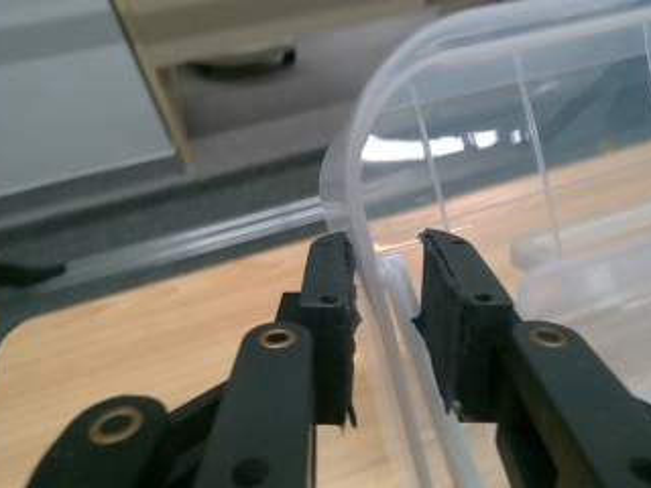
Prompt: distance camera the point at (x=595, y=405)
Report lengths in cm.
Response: 5.5

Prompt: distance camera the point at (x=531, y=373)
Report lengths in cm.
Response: 6.2

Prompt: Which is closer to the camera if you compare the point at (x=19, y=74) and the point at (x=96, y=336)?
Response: point at (x=96, y=336)

